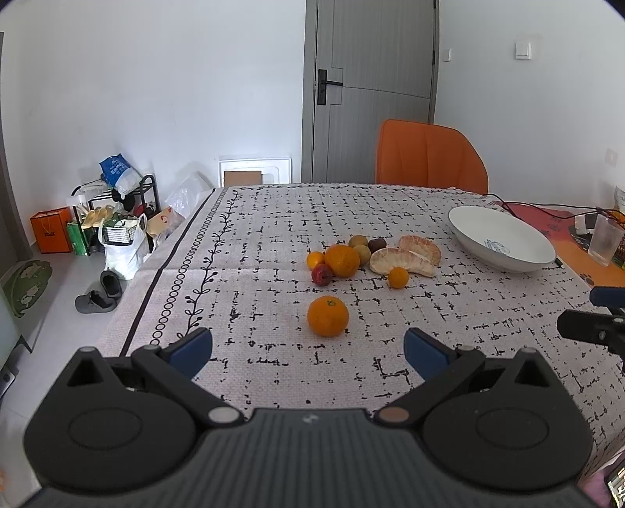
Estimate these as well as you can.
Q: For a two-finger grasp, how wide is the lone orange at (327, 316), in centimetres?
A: That'd be about 3.8cm.
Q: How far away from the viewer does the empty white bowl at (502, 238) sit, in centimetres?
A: Close to 44.6cm.
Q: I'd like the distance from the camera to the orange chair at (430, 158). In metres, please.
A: About 0.925m from the camera.
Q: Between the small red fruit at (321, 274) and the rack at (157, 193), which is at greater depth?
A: It's the rack.
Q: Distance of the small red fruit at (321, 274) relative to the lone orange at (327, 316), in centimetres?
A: ~7.7cm
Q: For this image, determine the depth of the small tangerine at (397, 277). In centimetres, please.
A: Maybe 32.5cm.
